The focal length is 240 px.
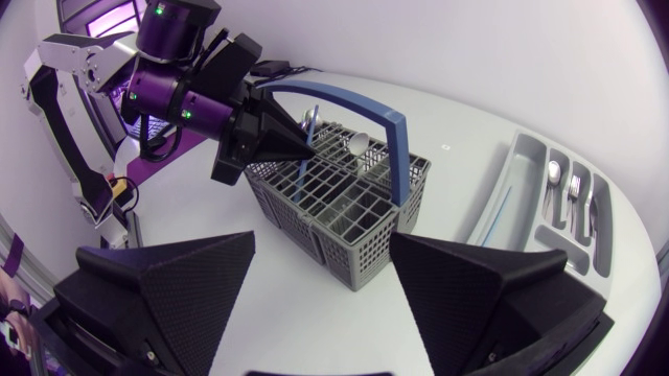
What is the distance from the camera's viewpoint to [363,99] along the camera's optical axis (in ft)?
0.624

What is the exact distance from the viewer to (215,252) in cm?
6.7

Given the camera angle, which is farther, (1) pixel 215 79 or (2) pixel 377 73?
(2) pixel 377 73

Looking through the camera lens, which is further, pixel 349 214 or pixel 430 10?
pixel 430 10

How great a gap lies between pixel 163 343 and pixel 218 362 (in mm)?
286

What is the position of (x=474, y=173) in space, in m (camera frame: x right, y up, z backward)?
(0.286, 0.004, -0.393)

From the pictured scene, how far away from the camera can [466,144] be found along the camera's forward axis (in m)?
0.461

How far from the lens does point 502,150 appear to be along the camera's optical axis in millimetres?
427

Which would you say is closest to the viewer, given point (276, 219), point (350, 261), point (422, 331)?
point (422, 331)

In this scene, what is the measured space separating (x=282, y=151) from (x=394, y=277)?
210mm

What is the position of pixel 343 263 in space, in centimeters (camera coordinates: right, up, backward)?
(1.9, -9.2, -23.8)

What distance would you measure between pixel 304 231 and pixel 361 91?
61.4 centimetres

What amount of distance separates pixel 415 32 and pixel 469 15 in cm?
19.4

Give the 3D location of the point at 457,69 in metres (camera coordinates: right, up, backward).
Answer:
(0.392, 0.316, -0.575)

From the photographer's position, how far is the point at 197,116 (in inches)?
7.06

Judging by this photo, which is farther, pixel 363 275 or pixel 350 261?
pixel 363 275

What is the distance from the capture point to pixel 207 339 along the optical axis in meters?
0.054

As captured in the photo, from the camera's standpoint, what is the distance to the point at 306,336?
23.8 cm

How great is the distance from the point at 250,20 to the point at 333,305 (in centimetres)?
147.4

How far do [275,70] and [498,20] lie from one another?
96.0 cm

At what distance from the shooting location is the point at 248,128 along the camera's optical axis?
0.612ft

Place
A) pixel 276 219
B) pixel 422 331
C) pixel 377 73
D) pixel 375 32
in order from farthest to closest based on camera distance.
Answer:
pixel 377 73, pixel 375 32, pixel 276 219, pixel 422 331

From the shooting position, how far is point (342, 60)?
34.95 inches
